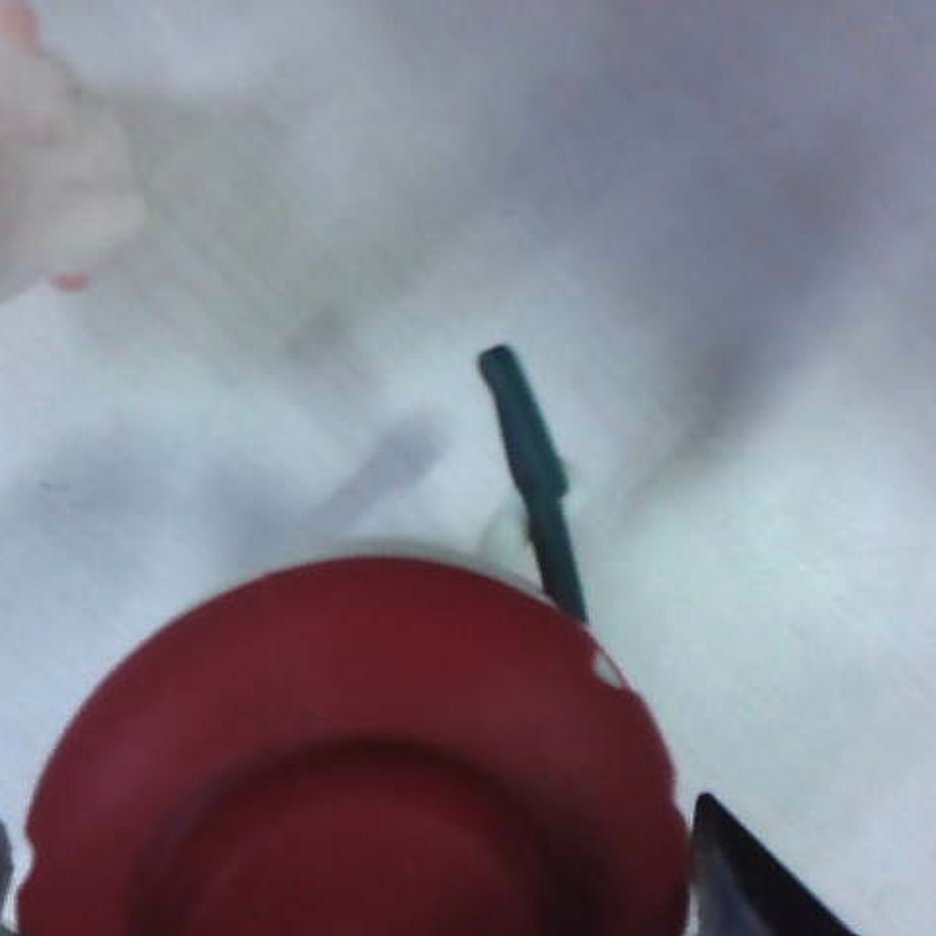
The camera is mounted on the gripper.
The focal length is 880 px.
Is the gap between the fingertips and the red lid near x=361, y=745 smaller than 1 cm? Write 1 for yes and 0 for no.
0
